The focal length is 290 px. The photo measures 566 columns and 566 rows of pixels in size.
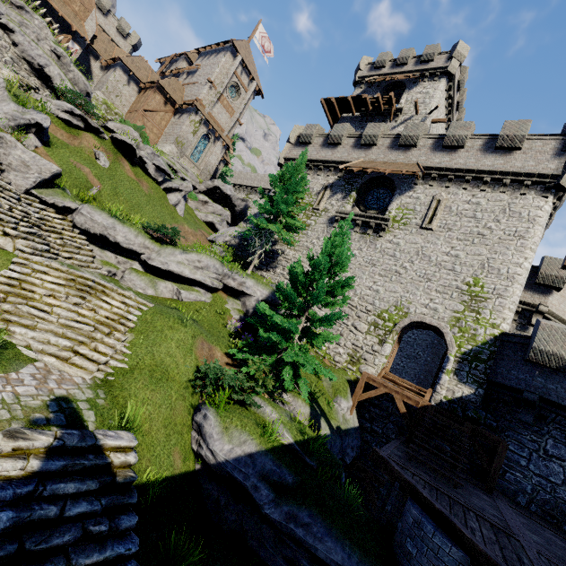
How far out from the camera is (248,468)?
7.04m

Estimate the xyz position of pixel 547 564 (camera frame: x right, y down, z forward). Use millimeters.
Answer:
(6073, 6469, 6558)

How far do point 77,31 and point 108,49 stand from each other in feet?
17.8

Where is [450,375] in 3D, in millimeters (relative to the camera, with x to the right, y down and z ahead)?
(8884, 4906, 15167)

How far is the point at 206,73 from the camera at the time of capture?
1332 inches

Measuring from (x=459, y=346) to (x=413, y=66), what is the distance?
100 feet

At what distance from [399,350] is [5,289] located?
33918 mm

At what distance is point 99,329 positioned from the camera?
8.81 meters

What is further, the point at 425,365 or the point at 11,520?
the point at 425,365

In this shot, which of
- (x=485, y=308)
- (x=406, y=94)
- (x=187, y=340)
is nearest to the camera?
(x=187, y=340)

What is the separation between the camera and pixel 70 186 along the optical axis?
14618mm

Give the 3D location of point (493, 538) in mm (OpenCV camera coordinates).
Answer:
(4878, 5921, 6617)

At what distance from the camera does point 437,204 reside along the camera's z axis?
18776mm

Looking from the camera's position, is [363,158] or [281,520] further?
[363,158]

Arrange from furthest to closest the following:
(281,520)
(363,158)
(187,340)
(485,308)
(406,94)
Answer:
(406,94) → (363,158) → (485,308) → (187,340) → (281,520)

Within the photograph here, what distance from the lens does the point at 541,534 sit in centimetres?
886

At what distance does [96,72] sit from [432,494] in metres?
44.5

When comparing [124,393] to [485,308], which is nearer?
[124,393]

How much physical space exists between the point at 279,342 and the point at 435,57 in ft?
116

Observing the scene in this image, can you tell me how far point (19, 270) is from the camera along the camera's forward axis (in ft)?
28.8

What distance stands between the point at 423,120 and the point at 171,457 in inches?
1316

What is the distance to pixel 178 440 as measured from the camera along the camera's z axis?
7690mm

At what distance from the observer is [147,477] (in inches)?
254
